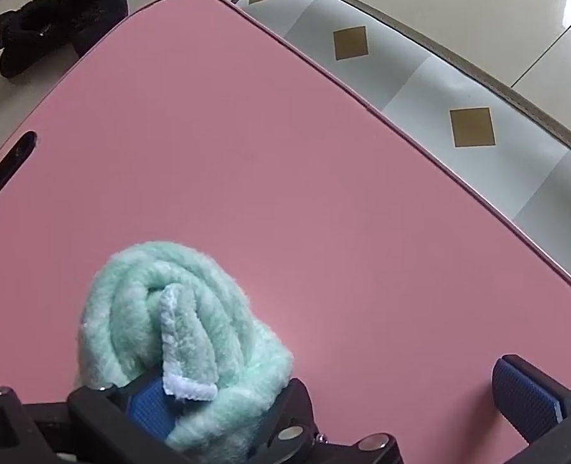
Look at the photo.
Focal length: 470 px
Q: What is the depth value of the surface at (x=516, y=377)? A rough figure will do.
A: 11 centimeters
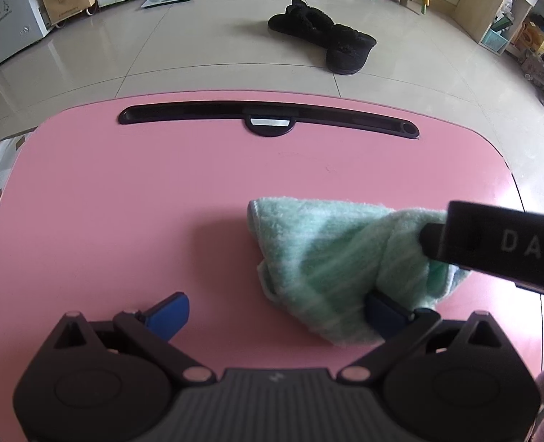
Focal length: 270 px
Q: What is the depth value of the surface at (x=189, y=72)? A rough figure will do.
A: 63 centimeters
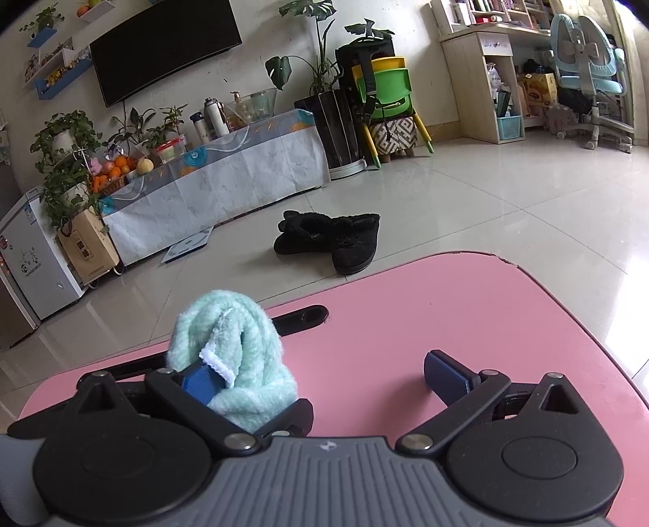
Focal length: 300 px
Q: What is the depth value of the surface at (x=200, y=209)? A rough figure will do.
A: 140 centimeters
